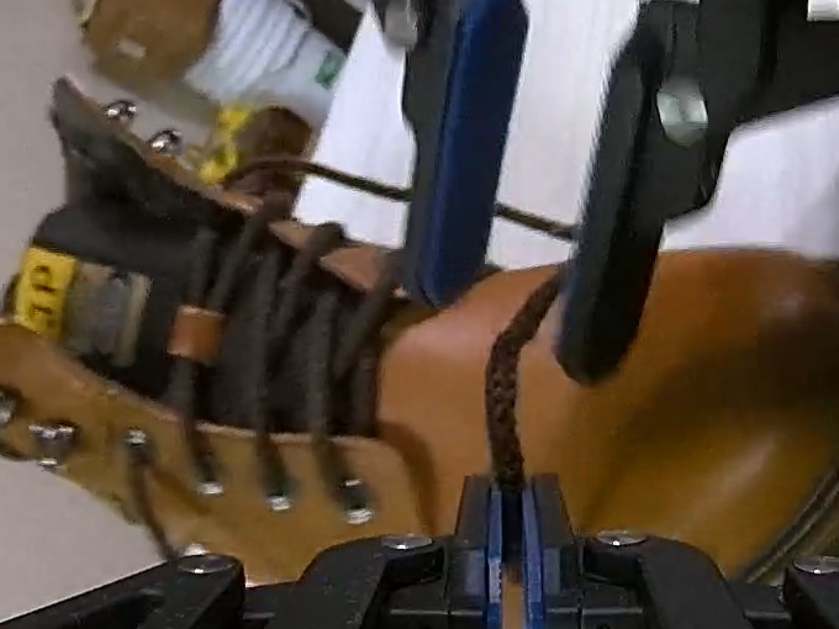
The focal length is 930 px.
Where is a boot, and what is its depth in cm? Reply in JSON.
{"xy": [230, 370], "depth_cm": 23.8}
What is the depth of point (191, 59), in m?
2.143
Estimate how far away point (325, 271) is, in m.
0.244
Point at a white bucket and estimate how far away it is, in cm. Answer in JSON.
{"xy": [264, 58], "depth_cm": 216.8}
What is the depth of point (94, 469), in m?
0.239
